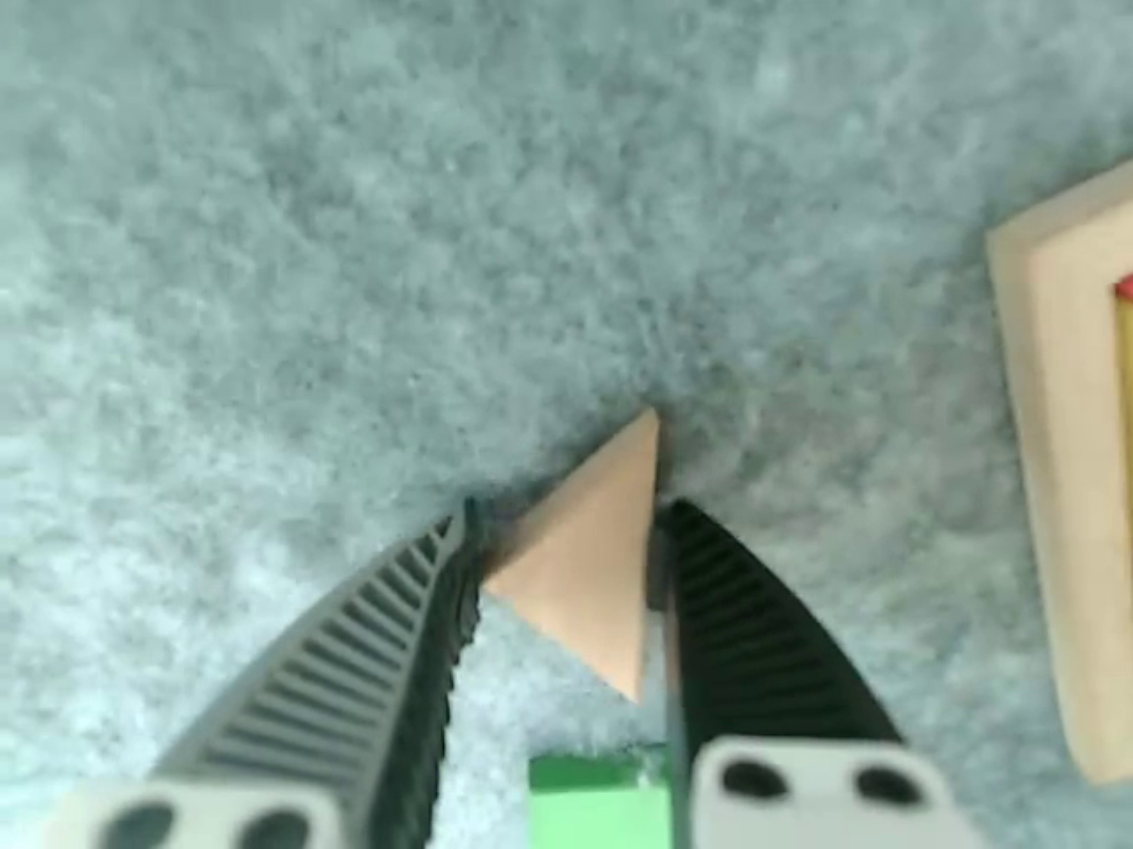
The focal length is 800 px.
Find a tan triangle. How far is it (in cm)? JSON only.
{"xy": [569, 573], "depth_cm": 10.7}
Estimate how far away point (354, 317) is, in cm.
9.7
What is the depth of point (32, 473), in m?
0.106
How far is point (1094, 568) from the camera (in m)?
0.118
